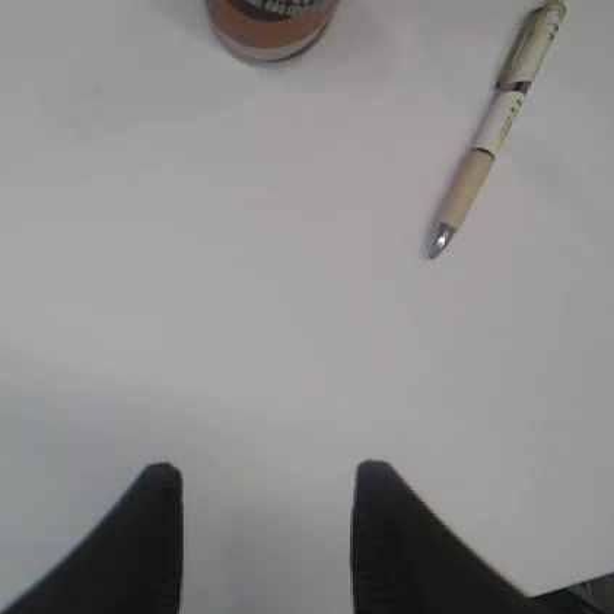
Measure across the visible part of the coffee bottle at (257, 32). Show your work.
Real size ≈ 4.8 cm
Edge pixels: (215, 32), (324, 32)
Size in the image = 324 - 215 = 109 px
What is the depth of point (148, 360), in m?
0.307
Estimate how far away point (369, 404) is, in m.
0.321
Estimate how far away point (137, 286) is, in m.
0.310
